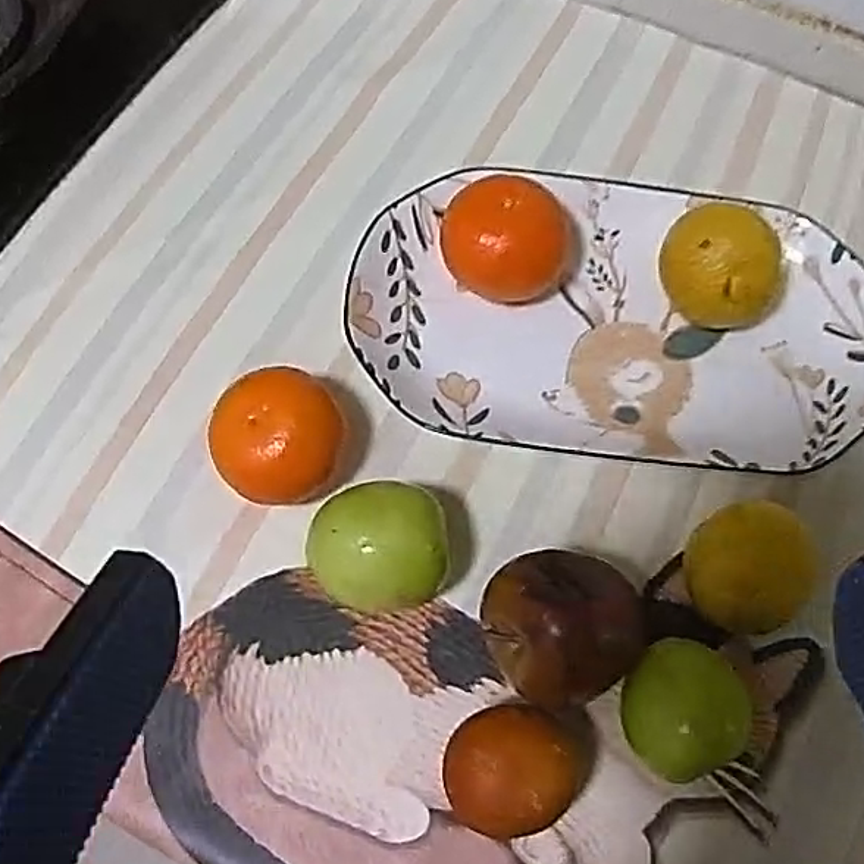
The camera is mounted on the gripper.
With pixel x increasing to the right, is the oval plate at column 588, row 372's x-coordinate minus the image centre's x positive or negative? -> positive
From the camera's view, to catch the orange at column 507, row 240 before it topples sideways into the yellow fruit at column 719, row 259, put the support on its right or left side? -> right
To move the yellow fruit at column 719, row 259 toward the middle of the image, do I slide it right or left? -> left
